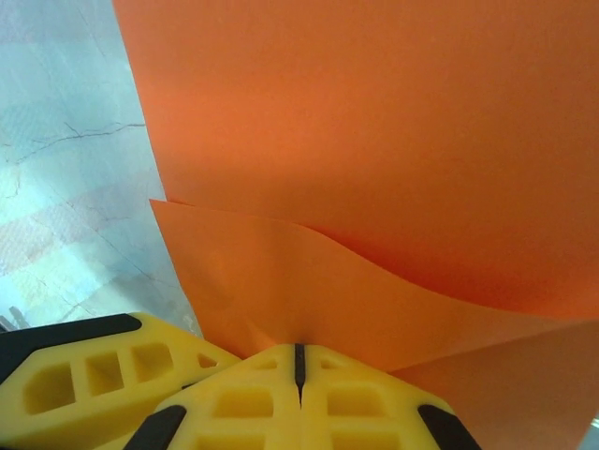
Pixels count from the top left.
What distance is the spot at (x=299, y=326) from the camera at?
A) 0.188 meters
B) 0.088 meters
B
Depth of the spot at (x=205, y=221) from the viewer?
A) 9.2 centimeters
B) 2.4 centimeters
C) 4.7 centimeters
A
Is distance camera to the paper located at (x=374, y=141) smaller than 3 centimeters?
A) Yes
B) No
B
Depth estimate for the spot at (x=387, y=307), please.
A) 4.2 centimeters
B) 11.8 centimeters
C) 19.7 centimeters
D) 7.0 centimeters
D
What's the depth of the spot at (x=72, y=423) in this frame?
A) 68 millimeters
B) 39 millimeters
A
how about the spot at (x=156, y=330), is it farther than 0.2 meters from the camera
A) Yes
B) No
B
